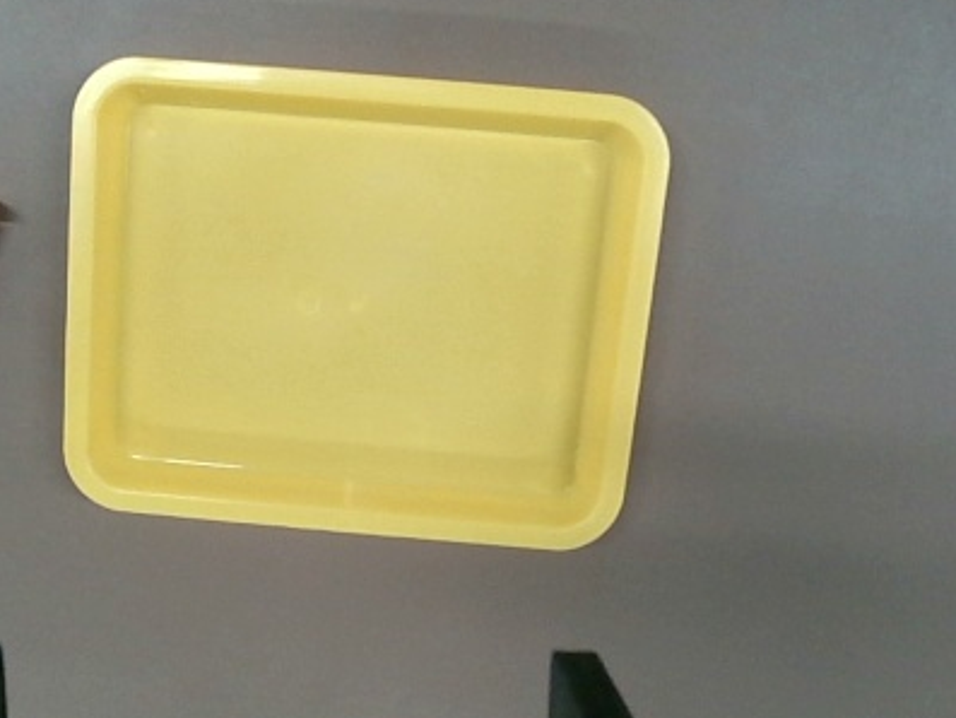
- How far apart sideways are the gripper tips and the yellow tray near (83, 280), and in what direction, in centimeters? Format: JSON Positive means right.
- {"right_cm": -14.0}
